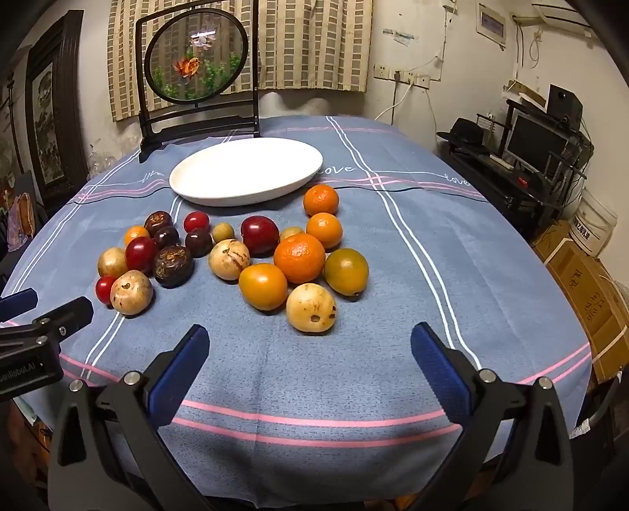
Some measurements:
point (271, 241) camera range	23 cm
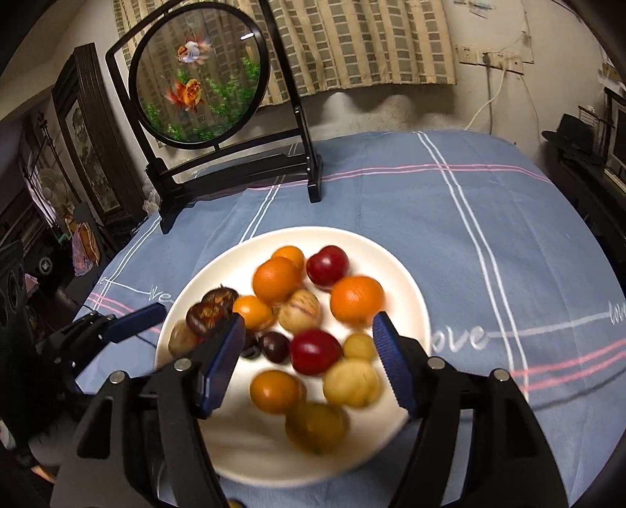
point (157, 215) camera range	51 cm
